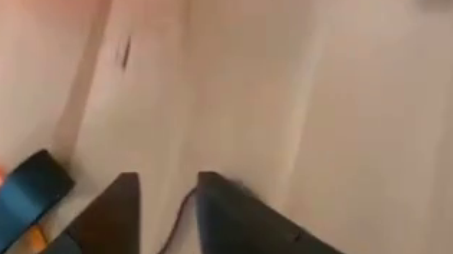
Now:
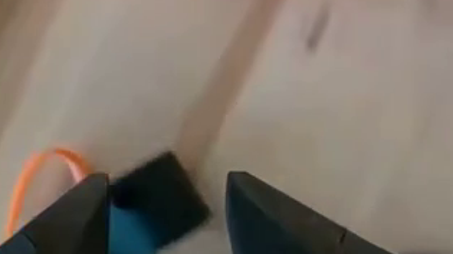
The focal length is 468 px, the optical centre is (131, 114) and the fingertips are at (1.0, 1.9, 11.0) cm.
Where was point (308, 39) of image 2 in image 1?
[121, 64]
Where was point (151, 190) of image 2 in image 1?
[36, 175]
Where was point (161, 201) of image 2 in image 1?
[44, 180]
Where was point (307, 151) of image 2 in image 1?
[132, 136]
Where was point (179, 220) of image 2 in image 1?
[57, 190]
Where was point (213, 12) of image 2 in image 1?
[62, 55]
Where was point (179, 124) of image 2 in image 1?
[53, 131]
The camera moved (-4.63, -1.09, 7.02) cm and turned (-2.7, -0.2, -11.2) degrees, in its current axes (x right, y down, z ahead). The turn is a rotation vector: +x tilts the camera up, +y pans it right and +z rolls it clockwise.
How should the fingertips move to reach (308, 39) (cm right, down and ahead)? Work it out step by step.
Match in image 1: (121, 64)
Lens distortion: small
With the camera's turn undone = (121, 64) rotated by (2.7, 0.2, 11.2) degrees = (135, 41)
Shift in x = 135 - 308 = -173 px
Pixels from centre = 135 - 131 = 4 px
Depth = (focal length · move right - pixels from centre · move ahead) / shift = (468 · (-4.63) - 4 · 7.02) / (-173) = (-2166.84 - 28.08) / (-173) = -2194.92 / (-173) = 12.7 cm
Right of the camera = (x - centre x) · depth / focal length = (308 - 131) · 12.7 / 468 = 4.8 cm
Down from the camera = (y - centre y) · depth / focal length = (39 - 114) · 12.7 / 468 = -2.0 cm
From the fingertips = (right, down, depth) - fingertips = (4.8, -2.0, 12.7) - (1.0, 1.9, 11.0) = (3.8, -3.9, 1.7) cm
Between the fingers? no
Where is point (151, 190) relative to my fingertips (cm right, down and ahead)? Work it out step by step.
Match in image 1: (36, 175)
Lens distortion: small
With the camera's turn undone = (36, 175) rotated by (2.7, 0.2, 11.2) degrees = (30, 133)
Shift in x = 30 - 151 = -121 px
Pixels from centre = 30 - 131 = -101 px
Depth = (focal length · move right - pixels from centre · move ahead) / shift = (468 · (-4.63) - (-101) · 7.02) / (-121) = (-2166.84 - (-709.02)) / (-121) = -1457.82 / (-121) = 12.0 cm
Right of the camera = (x - centre x) · depth / focal length = (151 - 131) · 12.0 / 468 = 0.5 cm
Down from the camera = (y - centre y) · depth / focal length = (190 - 114) · 12.0 / 468 = 1.9 cm
From the fingertips = (right, down, depth) - fingertips = (0.5, 1.9, 12.0) - (1.0, 1.9, 11.0) = (-0.5, 0.0, 1.0) cm
Between the fingers? maybe
